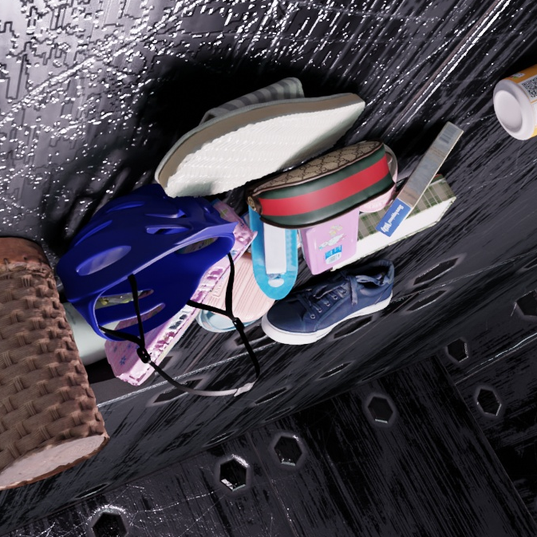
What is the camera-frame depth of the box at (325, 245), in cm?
96.1
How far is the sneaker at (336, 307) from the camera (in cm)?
134.4
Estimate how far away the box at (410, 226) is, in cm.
114.2
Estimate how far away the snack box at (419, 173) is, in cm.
94.5
